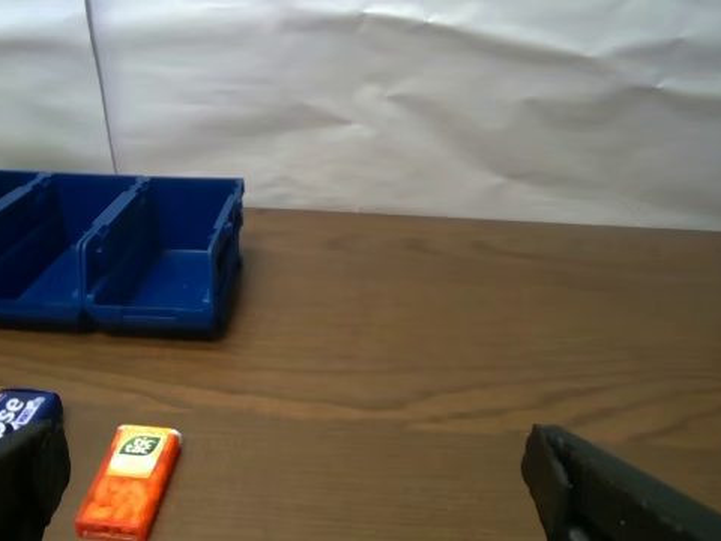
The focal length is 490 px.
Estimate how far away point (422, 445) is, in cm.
30.6
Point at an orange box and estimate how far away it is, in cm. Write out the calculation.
Position in the image: (125, 495)
Edge pixels: (97, 471), (161, 497)
Size in the image = sqrt((161 - 97)^2 + (497 - 471)^2) = 69 px
Actual size: about 3.8 cm
Distance = focal length * actual size / size in the image = 490 * 3.8 / 69 = 27.0 cm
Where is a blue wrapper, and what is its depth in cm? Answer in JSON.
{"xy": [21, 406], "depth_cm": 29.3}
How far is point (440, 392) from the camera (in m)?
0.34
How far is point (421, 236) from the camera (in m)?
0.56
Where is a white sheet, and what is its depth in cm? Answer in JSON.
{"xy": [515, 110], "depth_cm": 53.2}
